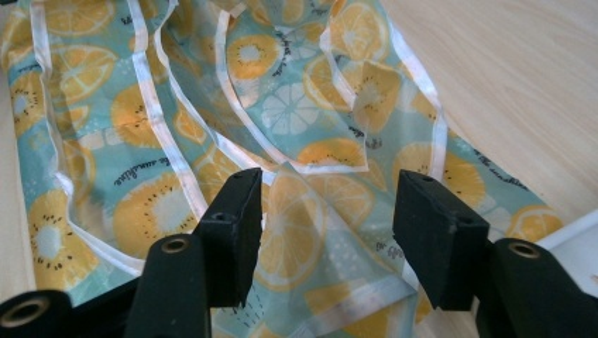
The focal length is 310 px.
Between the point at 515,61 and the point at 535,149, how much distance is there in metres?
0.079

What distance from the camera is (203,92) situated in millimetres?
214

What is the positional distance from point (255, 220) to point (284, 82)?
0.529 feet

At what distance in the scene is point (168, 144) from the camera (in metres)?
0.160

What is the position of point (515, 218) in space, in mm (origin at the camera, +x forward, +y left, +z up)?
(140, -99, -23)

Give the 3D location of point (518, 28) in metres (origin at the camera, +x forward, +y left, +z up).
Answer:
(0.243, -0.176, 0.112)

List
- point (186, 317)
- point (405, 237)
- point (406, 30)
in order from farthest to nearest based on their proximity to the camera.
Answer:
point (406, 30), point (405, 237), point (186, 317)

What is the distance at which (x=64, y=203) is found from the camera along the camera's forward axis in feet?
0.445

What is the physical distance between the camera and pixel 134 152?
15.6 cm

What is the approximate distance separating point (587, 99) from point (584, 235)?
0.102 meters

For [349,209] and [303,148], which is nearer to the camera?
[349,209]

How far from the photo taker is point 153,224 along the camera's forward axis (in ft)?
0.453

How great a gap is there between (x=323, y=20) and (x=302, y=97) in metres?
0.077

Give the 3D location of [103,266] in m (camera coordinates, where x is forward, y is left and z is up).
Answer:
(0.122, 0.078, -0.039)

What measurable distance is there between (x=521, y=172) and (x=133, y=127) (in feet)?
0.744

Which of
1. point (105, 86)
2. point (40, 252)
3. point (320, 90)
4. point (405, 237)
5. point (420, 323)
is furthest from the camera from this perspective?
point (320, 90)

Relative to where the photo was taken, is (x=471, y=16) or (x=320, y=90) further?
(x=471, y=16)

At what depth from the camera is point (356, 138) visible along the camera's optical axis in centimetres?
20.0

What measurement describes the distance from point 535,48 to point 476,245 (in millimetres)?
243

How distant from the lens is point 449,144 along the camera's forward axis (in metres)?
0.176

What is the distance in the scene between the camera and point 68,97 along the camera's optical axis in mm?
172

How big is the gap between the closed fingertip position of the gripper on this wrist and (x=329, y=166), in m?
0.079

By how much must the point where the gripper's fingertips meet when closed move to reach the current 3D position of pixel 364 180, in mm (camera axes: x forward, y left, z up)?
(64, -29, 0)

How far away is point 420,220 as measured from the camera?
0.266ft

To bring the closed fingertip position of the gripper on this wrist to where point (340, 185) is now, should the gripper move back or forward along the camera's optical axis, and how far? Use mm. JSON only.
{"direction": "forward", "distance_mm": 59}

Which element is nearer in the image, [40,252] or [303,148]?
[40,252]

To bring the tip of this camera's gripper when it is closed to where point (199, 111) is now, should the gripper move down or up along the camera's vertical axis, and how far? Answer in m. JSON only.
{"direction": "up", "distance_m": 0.040}
